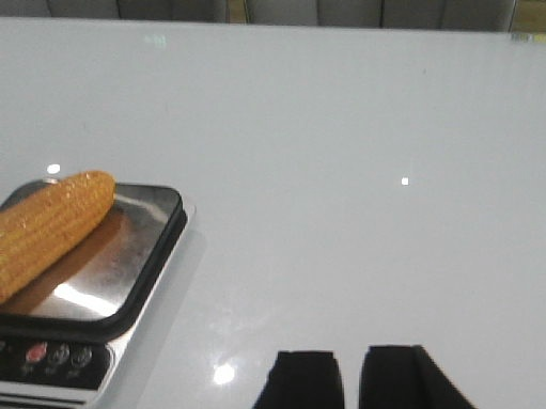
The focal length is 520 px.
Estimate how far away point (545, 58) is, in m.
0.695
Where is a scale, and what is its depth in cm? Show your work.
Location: (67, 326)
Endpoints: (41, 273), (138, 323)
Apparent span = sqrt((138 - 41)**2 + (323 - 273)**2) = 109 px
Real span ~ 7.7 cm
Distance from the camera = focal length * real span / apparent span = 520 * 7.7 / 109 = 36.7 cm
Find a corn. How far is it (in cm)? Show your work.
Location: (44, 226)
Endpoints: (24, 200), (66, 252)
Apparent span = sqrt((66 - 24)**2 + (252 - 200)**2) = 67 px
Real span ~ 4.3 cm
Distance from the camera = focal length * real span / apparent span = 520 * 4.3 / 67 = 33.4 cm
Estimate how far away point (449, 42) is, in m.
0.736
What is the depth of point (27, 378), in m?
0.316
